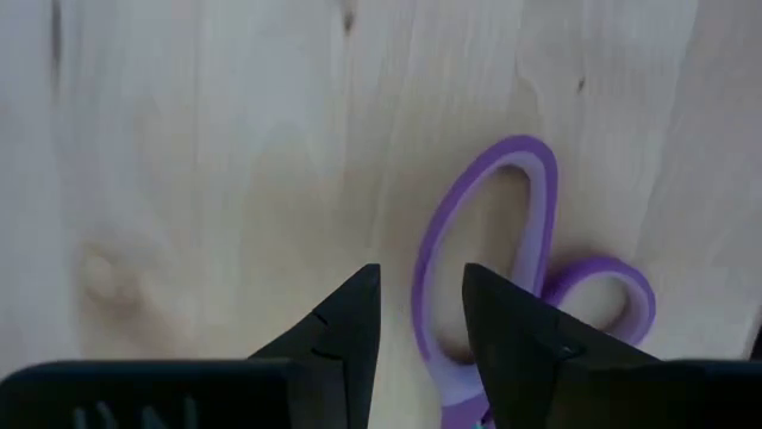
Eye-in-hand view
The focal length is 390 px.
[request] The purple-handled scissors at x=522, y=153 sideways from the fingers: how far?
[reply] right: 2.9 centimetres
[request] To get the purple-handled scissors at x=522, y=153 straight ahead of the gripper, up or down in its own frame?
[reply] up
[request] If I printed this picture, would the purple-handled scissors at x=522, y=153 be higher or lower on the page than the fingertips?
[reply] higher
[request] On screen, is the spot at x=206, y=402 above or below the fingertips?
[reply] below
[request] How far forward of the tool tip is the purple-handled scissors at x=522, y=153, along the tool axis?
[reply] approximately 1.4 centimetres
